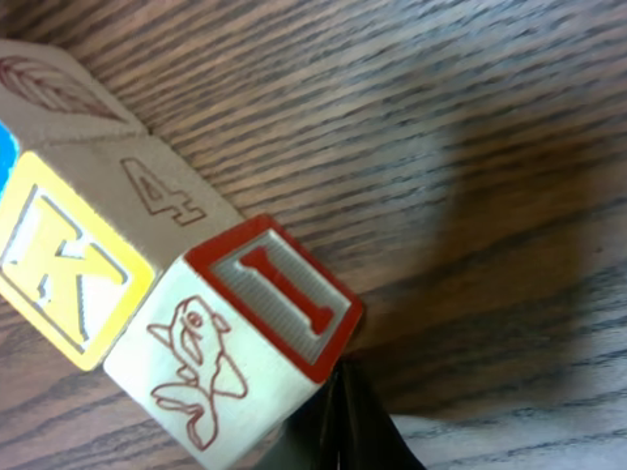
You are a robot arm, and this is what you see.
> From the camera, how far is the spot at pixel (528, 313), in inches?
Around 3.1 inches.
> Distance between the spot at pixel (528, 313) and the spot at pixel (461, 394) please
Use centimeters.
That's roughly 2.3 centimeters.
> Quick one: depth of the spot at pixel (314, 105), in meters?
About 0.083 meters.
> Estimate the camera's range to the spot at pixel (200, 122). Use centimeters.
Close to 9.3 centimeters.
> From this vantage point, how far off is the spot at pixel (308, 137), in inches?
The spot at pixel (308, 137) sits about 3.4 inches away.
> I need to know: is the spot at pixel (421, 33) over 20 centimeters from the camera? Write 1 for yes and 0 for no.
0
